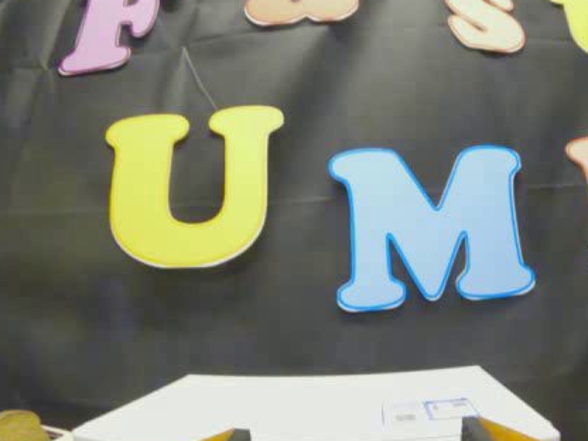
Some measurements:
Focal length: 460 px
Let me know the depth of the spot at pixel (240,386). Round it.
57 cm
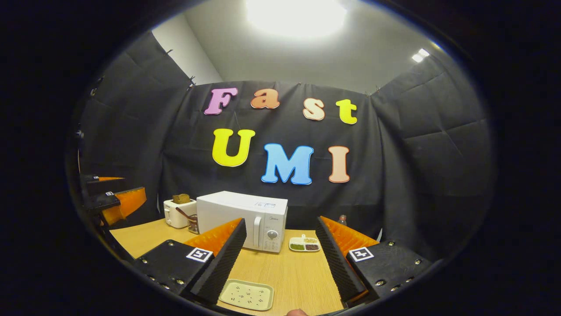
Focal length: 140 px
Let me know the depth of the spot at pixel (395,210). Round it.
62 cm
